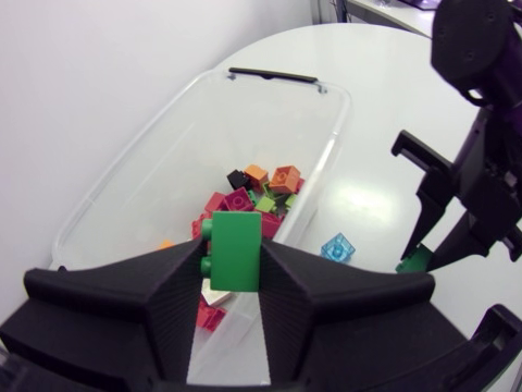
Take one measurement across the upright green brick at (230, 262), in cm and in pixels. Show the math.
Actual size ≈ 3.3 cm
Edges: (230, 291), (232, 211)
Apparent size = √((232 - 230)² + (291 - 211)²) = 80 px
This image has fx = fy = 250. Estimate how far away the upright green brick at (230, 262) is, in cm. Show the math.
Distance = focal length × actual size / apparent size = 250 × 3.3 / 80 = 10.3 cm
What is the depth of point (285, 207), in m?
0.320
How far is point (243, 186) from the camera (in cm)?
35.3
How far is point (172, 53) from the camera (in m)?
0.552
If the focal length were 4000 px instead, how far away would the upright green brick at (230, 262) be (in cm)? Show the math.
Distance = focal length × actual size / apparent size = 4000 × 3.3 / 80 = 165.0 cm
